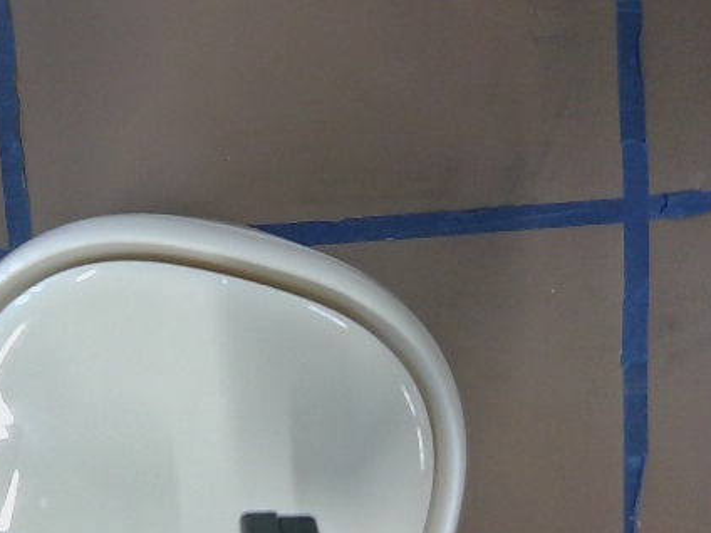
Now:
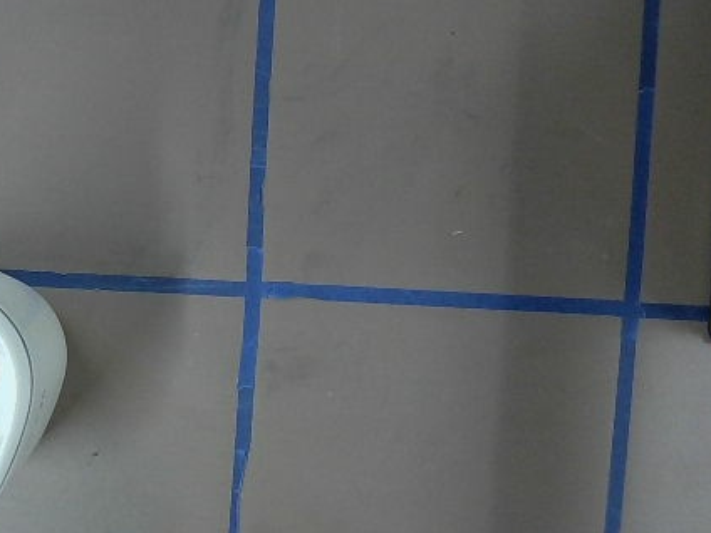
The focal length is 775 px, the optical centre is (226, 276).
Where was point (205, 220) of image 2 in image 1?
[551, 108]
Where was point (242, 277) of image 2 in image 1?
[617, 192]
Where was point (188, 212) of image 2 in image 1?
[523, 98]
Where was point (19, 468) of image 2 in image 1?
hidden
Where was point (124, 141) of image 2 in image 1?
out of view
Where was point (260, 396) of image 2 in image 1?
[658, 373]
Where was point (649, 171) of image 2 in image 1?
out of view
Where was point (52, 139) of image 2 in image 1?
[296, 10]
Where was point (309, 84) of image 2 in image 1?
out of view
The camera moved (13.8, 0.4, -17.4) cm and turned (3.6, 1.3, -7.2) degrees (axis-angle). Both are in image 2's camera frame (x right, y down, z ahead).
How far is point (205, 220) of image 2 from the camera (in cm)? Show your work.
In image 1: (551, 108)
Lens distortion: small
Corrected for the turn = (551, 108) rotated by (-3.6, -1.3, 7.2) degrees = (543, 200)
Disparity in x = 543 - 205 = 338 px
Pixels from centre = 543 - 226 = 317 px
Depth = (focal length * move right - pixels from centre * move ahead) / disparity = (775 * 13.8 - 317 * (-17.4)) / 338 = (10695 - (-5515.8)) / 338 = 16210.8 / 338 = 48.0 cm
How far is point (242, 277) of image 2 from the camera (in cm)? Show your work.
In image 1: (617, 192)
Lens distortion: small
Corrected for the turn = (617, 192) rotated by (-3.6, -1.3, 7.2) degrees = (598, 289)
Disparity in x = 598 - 242 = 356 px
Pixels from centre = 598 - 226 = 372 px
Depth = (focal length * move right - pixels from centre * move ahead) / disparity = (775 * 13.8 - 372 * (-17.4)) / 356 = (10695 - (-6472.8)) / 356 = 17167.8 / 356 = 48.2 cm
